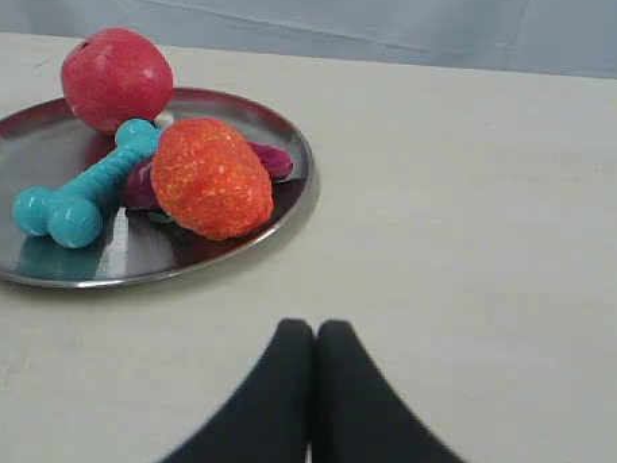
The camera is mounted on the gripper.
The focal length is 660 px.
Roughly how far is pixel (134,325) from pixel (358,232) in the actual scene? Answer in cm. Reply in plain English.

In the real scene, pixel (134,325) and pixel (358,232) are separated by 15.7 centimeters, point to point.

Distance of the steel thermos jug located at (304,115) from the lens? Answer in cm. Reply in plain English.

There isn't a steel thermos jug in this view.

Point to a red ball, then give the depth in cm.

(115,78), 49.9 centimeters

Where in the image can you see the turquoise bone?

(87,191)

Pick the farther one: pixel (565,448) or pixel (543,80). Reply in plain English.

Out of pixel (565,448) and pixel (543,80), the one further from the camera is pixel (543,80).

